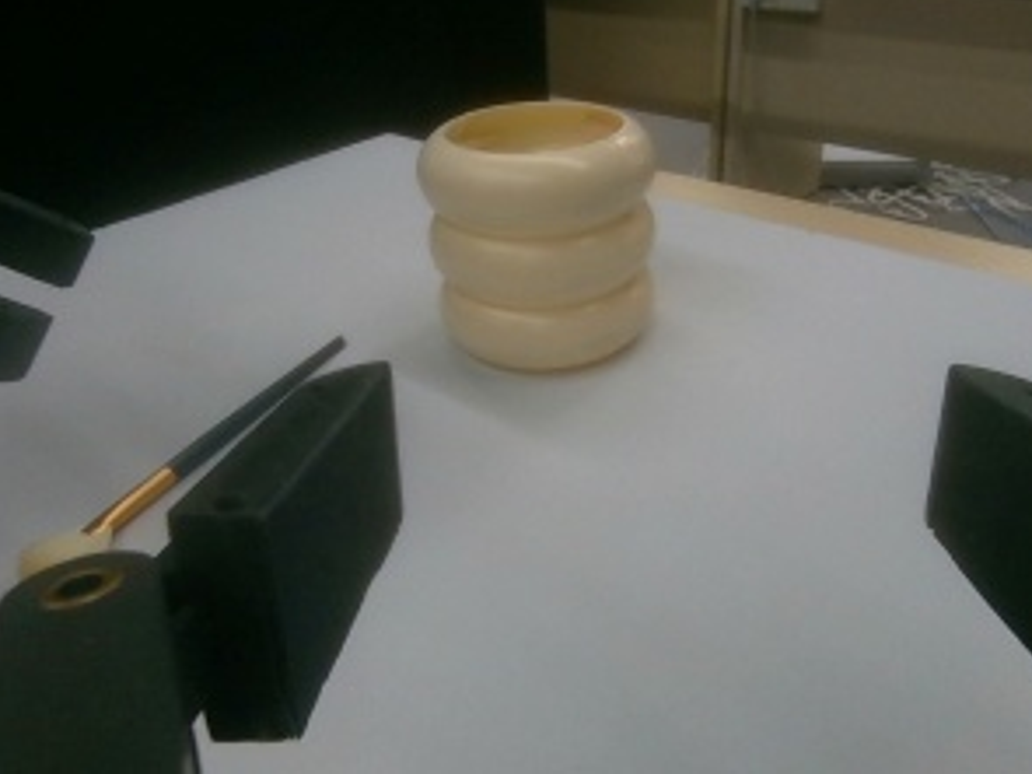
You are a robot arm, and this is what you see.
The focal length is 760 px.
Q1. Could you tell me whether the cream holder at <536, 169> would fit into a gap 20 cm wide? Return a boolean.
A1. True

